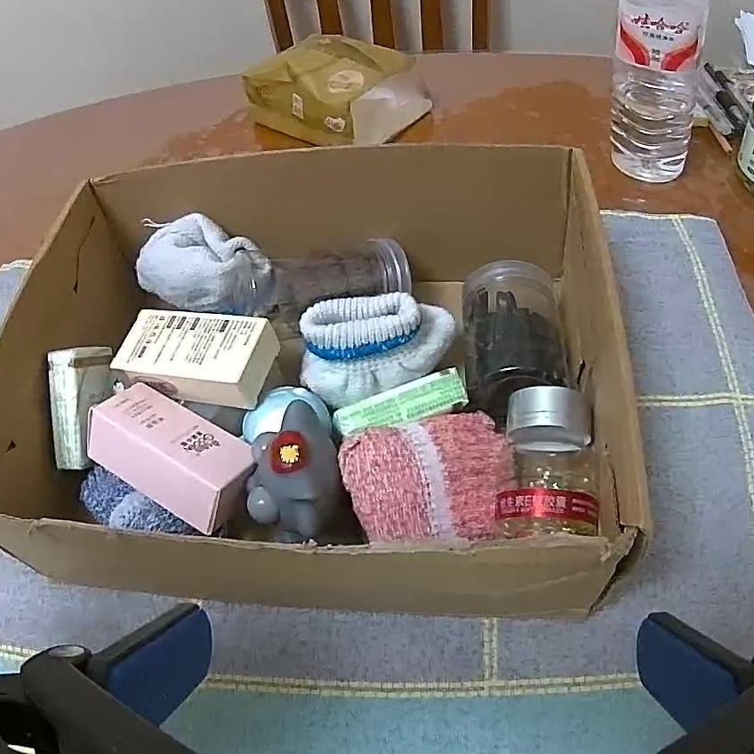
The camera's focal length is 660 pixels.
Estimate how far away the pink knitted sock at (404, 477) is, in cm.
30.2
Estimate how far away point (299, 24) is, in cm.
91.8
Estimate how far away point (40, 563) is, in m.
0.286
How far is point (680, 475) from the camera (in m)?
0.333
